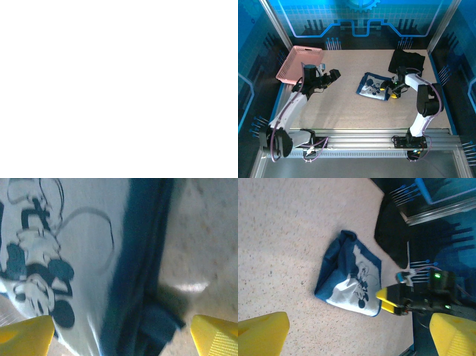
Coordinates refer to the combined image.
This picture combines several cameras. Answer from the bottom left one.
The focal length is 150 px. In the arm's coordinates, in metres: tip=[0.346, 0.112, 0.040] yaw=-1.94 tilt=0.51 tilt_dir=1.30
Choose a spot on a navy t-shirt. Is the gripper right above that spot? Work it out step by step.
Navy t-shirt: pixel (74, 252)
Spot straight below the gripper: (139, 295)
Gap right in the image ≈ -0.039 m
Gap up in the image ≈ 0.039 m
Image right, in the arm's axes = (cos(yaw), sin(yaw)) = (cos(-1.94), sin(-1.94)) = (-0.361, -0.933)
Image up, in the arm's axes = (-sin(yaw), cos(yaw)) = (0.933, -0.361)
Move = gap right × image right + gap up × image up = -0.039 × (-0.361, -0.933) + 0.039 × (0.933, -0.361) = (0.050, 0.022) m
New position = tip + move = (0.346, 0.112) + (0.050, 0.022) = (0.396, 0.134) m
Length of the move = √(0.050² + 0.022²) = 0.055 m
Lined up (within 0.02 m)? 0.055 ≥ 0.02, so no
